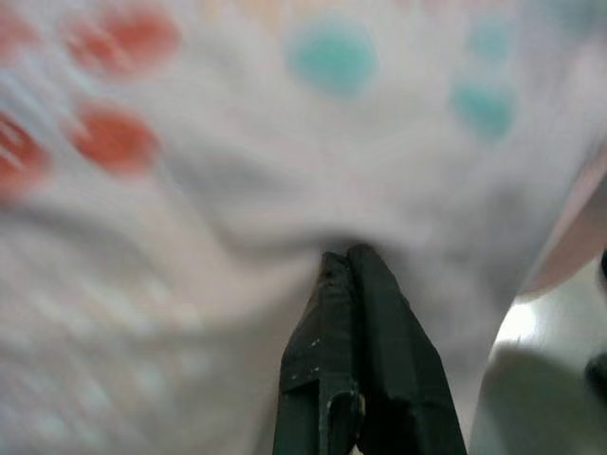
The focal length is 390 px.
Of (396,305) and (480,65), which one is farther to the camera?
(480,65)

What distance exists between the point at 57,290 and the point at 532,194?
0.140 m

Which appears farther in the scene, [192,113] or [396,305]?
[192,113]

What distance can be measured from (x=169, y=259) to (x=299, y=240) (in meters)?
0.037

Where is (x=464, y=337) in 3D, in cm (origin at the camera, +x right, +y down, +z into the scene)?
(4.8, 3.4, 11.7)

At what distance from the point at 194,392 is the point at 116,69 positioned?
0.094m

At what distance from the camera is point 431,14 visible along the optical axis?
10.5 cm

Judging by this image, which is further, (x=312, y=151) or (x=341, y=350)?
(x=312, y=151)

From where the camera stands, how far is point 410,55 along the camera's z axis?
0.345ft

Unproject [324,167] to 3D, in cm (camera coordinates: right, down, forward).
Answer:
(0.5, -1.6, 10.4)

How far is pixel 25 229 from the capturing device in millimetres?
108

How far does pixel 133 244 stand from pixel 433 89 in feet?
0.308

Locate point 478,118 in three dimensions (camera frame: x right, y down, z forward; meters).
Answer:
(0.049, -0.030, 0.109)

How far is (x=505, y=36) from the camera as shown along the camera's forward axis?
0.358 feet

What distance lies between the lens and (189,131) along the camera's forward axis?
0.105 m

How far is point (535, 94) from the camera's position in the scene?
0.368ft

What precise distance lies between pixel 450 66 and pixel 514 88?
0.068 ft

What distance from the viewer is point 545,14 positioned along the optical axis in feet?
0.363

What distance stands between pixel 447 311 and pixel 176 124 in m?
0.093

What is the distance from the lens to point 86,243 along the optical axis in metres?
0.108

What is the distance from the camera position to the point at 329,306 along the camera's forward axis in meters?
0.075
